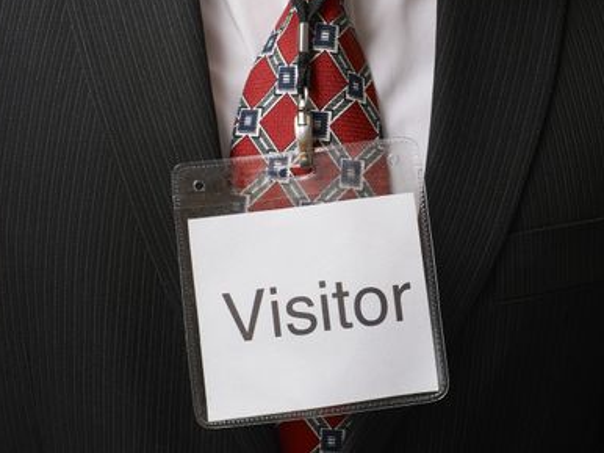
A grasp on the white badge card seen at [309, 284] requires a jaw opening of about 115 mm.
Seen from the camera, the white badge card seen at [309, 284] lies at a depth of 656 mm.
